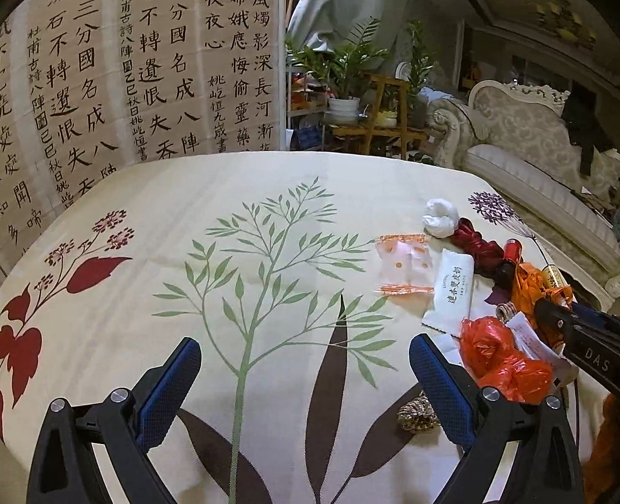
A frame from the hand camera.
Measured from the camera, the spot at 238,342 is 6.2 inches away.
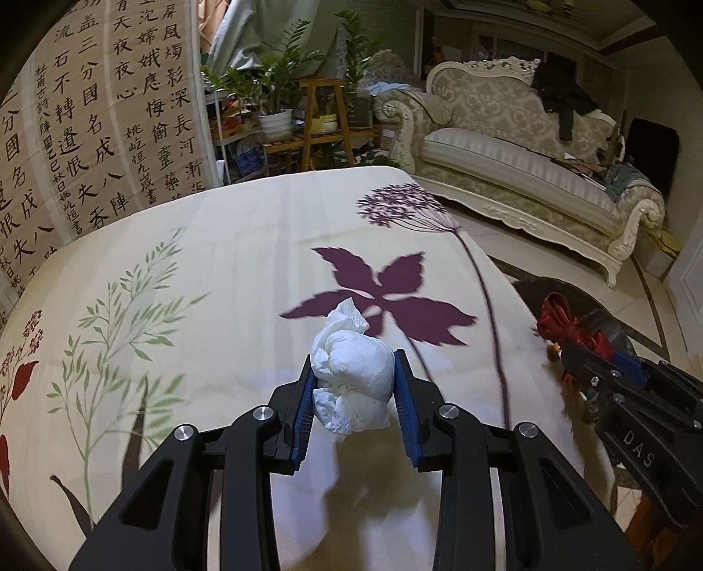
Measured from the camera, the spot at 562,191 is 40.8 inches away.
